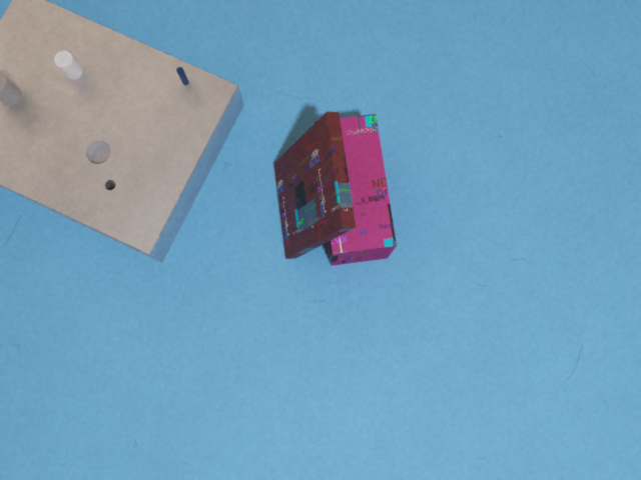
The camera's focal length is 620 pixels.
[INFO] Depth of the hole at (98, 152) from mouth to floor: 1.0 centimetres
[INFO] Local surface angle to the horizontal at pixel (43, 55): 0 degrees
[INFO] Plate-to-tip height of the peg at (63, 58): 1.7 centimetres
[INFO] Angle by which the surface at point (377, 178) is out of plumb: 90 degrees
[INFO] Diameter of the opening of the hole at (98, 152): 1.6 centimetres
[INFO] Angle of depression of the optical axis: 80 degrees
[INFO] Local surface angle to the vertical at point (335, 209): 25 degrees
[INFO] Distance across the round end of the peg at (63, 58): 1.1 centimetres
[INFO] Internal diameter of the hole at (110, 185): 0.7 centimetres
